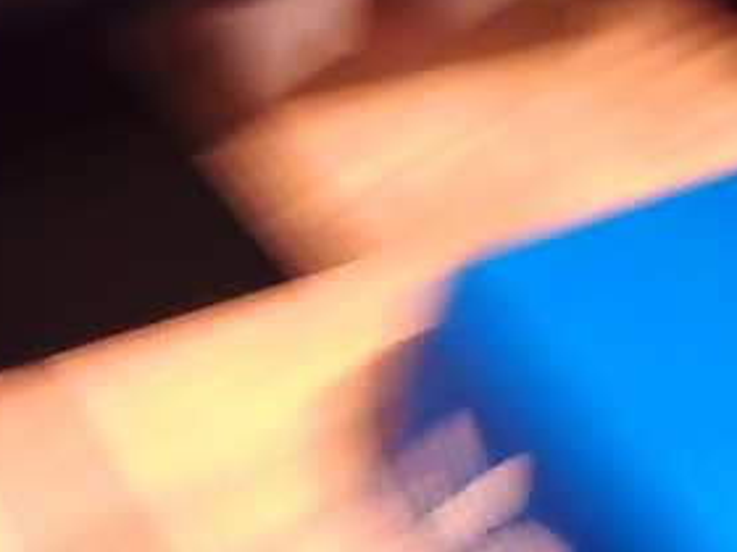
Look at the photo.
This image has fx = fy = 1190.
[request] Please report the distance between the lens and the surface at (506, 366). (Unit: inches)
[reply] 11.6 in
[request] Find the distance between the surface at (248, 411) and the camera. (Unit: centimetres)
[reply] 40.7 cm
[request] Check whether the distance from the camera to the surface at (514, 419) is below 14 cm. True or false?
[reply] False
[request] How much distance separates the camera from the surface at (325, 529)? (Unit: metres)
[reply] 0.380 m
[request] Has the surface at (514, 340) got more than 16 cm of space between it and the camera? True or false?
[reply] True
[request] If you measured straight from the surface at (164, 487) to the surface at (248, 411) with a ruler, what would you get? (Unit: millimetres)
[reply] 40 mm
